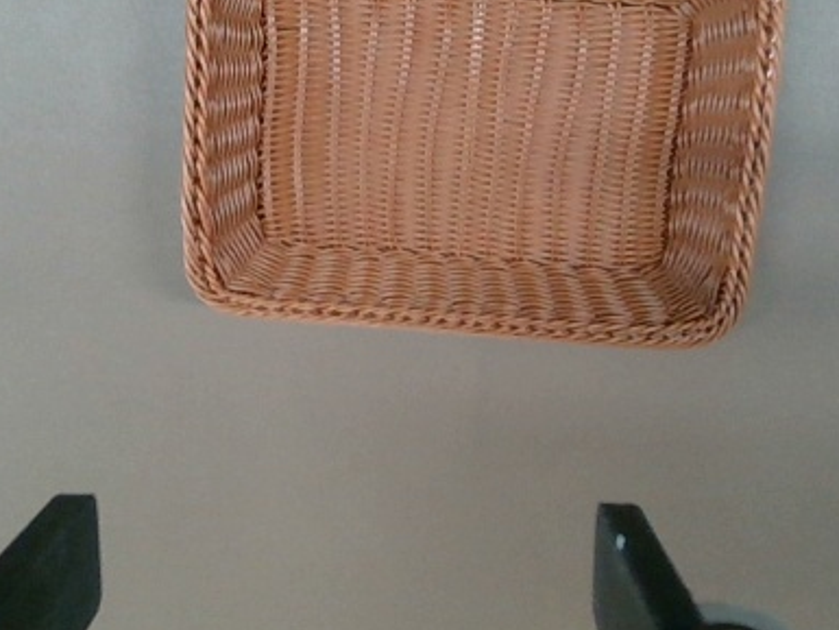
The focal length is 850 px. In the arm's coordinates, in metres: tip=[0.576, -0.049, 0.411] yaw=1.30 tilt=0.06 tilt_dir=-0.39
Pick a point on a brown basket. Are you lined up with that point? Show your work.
Brown basket: pixel (478, 123)
Going straight down, the gripper lands at: (390, 235)
Error right in the picture ≈ 0.059 m
Error up in the picture ≈ 0.074 m
Picture right, in the arm's axes = (cos(yaw), sin(yaw)) = (cos(1.30), sin(1.30)) = (0.267, 0.964)
Picture up, in the arm's axes = (-sin(yaw), cos(yaw)) = (-0.964, 0.267)
Move = error right · picture right + error up · picture up = 0.059 · (0.267, 0.964) + 0.074 · (-0.964, 0.267) = (-0.056, 0.077) m
New position = tip + move = (0.576, -0.049) + (-0.056, 0.077) = (0.520, 0.028) m
Distance to move = √((-0.056)² + 0.077²) = 0.095 m
Lined up (within 0.02 m)? 0.095 ≥ 0.02, so no
